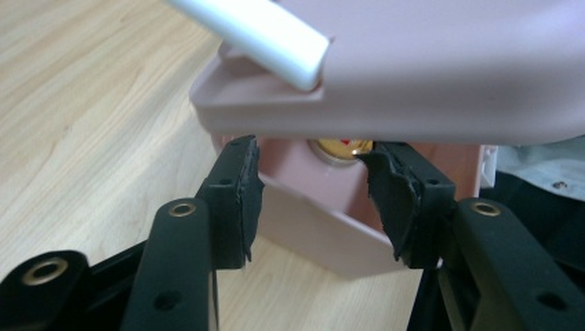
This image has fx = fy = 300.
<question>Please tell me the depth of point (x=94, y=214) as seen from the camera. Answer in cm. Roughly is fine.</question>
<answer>25 centimeters</answer>
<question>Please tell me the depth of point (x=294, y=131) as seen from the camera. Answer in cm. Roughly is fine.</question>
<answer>13 centimeters</answer>
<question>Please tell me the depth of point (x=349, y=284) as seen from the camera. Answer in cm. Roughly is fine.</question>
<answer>27 centimeters</answer>
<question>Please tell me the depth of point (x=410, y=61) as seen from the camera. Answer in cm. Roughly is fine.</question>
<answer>9 centimeters</answer>
